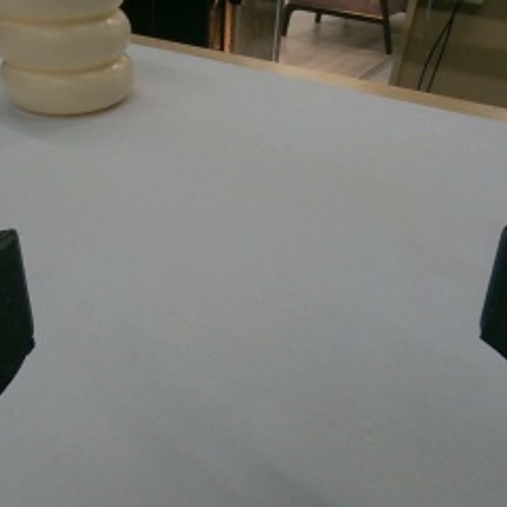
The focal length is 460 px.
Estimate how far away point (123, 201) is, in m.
0.254
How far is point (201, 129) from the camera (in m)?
0.333
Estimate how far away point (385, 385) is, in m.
0.162
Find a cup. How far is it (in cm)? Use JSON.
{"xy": [62, 55], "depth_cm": 31.6}
